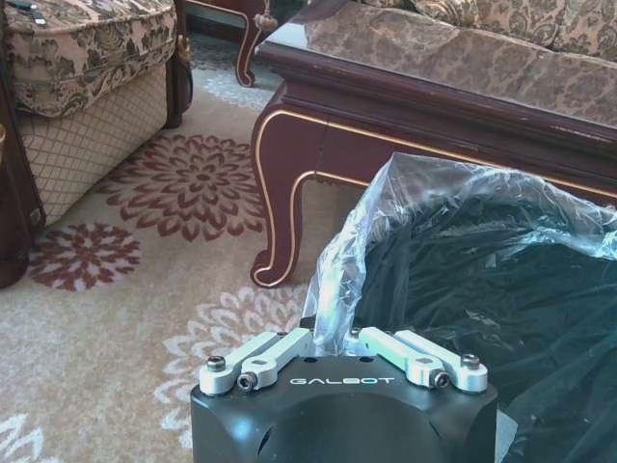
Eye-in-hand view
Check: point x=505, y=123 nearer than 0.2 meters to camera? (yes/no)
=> No
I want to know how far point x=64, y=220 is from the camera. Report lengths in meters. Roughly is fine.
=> Approx. 0.89 meters
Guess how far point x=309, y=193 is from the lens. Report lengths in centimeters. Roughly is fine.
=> Approx. 120 centimeters
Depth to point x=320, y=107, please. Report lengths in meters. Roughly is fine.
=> Approx. 0.59 meters
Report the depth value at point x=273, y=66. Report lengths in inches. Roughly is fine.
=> Approx. 21 inches
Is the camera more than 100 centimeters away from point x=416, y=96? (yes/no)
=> No
